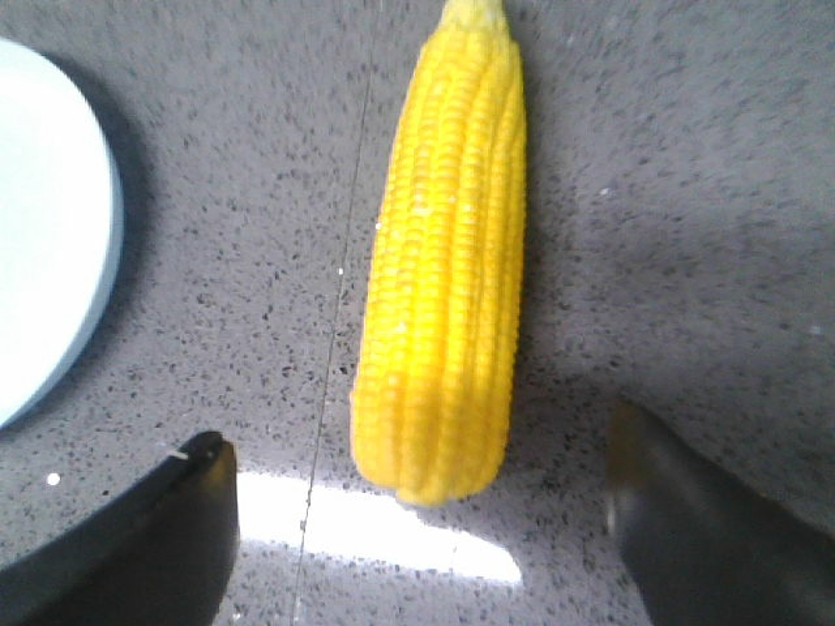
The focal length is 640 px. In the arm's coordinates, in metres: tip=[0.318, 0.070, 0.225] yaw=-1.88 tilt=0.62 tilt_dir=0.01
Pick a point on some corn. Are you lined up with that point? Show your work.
Corn: at (442, 260)
Spot straight below the gripper: (484, 461)
Offset right in the image ≈ -0.008 m
Offset up in the image ≈ 0.058 m
Image right, in the arm's axes = (cos(yaw), sin(yaw)) = (cos(-1.88), sin(-1.88)) = (-0.304, -0.953)
Image up, in the arm's axes = (-sin(yaw), cos(yaw)) = (0.953, -0.304)
Move = offset right × image right + offset up × image up = -0.008 × (-0.304, -0.953) + 0.058 × (0.953, -0.304) = (0.058, -0.010) m
Target = tip + move = (0.318, 0.070) + (0.058, -0.010) = (0.376, 0.060) m
Distance to move = √(0.058² + (-0.010)²) = 0.059 m
Lined up (within 0.02 m)? 0.059 ≥ 0.02, so no
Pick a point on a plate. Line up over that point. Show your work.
Plate: at (52, 223)
Spot straight below the gripper: (484, 461)
Offset right in the image ≈ -0.181 m
Offset up in the image ≈ 0.099 m
Image right, in the arm's axes = (cos(yaw), sin(yaw)) = (cos(-1.88), sin(-1.88)) = (-0.304, -0.953)
Image up, in the arm's axes = (-sin(yaw), cos(yaw)) = (0.953, -0.304)
Move = offset right × image right + offset up × image up = -0.181 × (-0.304, -0.953) + 0.099 × (0.953, -0.304) = (0.149, 0.142) m
Target = tip + move = (0.318, 0.070) + (0.149, 0.142) = (0.467, 0.212) m
Distance to move = √(0.149² + 0.142²) = 0.206 m
Lined up already (within 0.02 m)? 0.206 ≥ 0.02, so no
